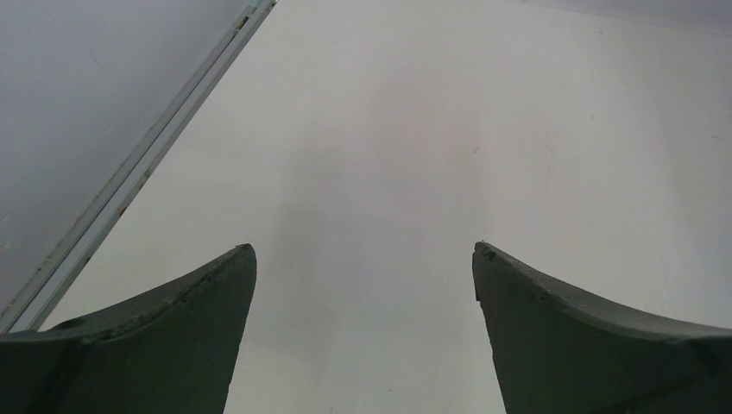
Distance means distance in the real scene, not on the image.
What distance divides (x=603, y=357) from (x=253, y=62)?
0.369m

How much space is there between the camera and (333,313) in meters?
0.227

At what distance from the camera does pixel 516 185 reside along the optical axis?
28.6cm

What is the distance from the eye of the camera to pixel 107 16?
0.291 meters

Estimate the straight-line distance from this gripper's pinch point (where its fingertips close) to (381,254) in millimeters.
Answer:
102

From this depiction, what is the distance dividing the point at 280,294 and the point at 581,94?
0.325 m

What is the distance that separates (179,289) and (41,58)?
26.4 cm

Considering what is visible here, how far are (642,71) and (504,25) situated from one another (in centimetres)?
14.6

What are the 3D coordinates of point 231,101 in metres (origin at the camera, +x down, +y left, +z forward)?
(-0.095, 0.120, 0.327)

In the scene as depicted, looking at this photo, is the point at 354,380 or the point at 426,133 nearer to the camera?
the point at 354,380

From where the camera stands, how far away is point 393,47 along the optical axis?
377mm

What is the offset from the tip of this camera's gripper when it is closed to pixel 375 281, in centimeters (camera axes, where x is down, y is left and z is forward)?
(2.9, -0.7, 9.0)

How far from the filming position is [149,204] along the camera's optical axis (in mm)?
265

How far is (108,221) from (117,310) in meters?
0.233

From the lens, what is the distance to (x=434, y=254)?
0.251 metres

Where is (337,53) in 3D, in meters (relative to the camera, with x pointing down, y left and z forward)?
(-0.156, 0.031, 0.370)

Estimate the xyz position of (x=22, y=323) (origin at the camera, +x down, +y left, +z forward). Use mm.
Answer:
(72, 216, 230)

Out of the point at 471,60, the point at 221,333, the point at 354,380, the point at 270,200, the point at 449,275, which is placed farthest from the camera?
the point at 471,60

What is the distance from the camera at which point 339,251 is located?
25.0cm

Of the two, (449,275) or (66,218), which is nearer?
(449,275)

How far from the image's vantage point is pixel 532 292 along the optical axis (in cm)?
9.8

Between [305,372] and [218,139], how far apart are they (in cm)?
19.6

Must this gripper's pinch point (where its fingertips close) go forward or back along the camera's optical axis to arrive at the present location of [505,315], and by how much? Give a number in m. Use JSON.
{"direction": "back", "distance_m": 0.033}

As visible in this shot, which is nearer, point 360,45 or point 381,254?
point 381,254

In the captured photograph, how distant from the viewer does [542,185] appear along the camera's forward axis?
28.6 centimetres

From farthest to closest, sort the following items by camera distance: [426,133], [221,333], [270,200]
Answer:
[426,133] > [270,200] > [221,333]

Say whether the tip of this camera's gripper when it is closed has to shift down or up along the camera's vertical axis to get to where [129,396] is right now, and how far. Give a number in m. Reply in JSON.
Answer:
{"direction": "down", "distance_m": 0.018}
